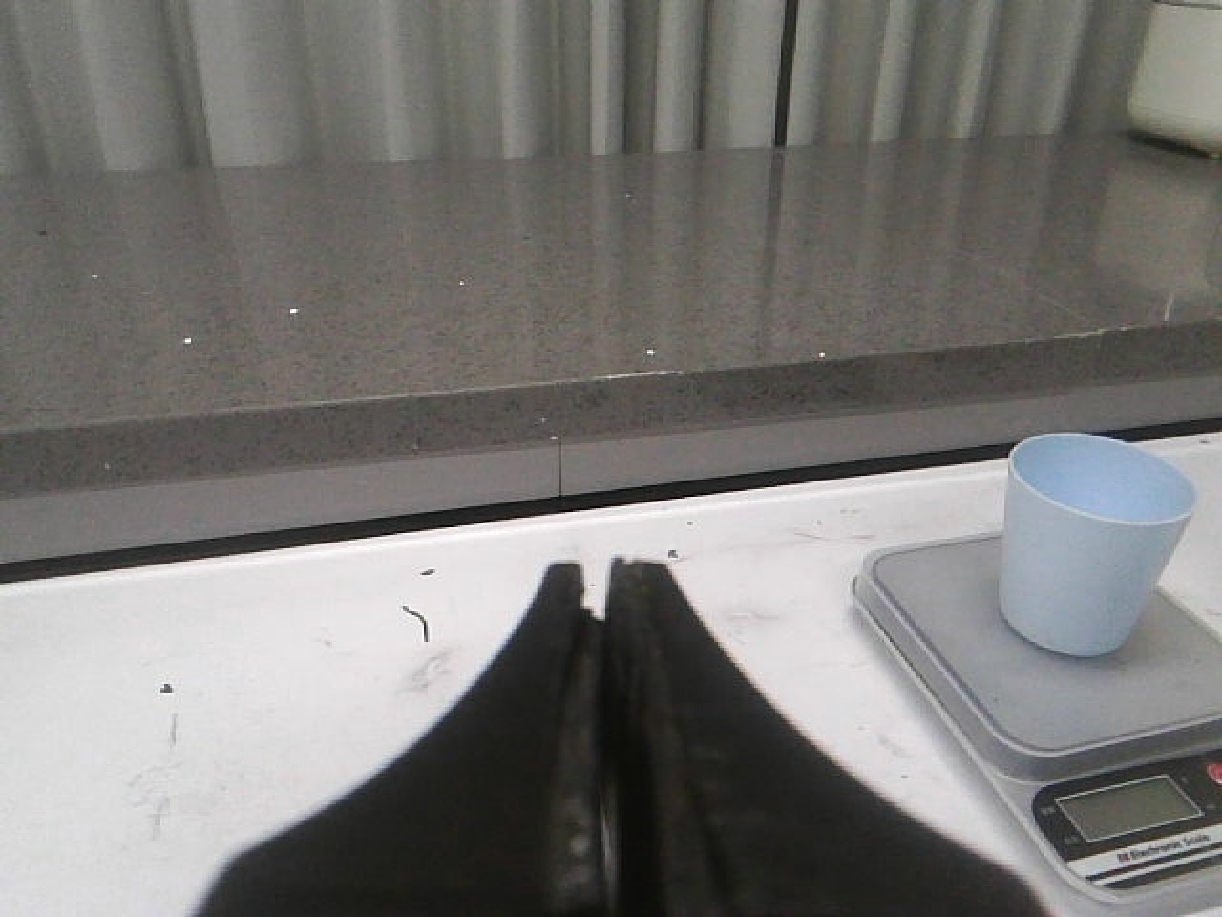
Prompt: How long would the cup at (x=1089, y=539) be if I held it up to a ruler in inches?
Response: Probably 4.0 inches.

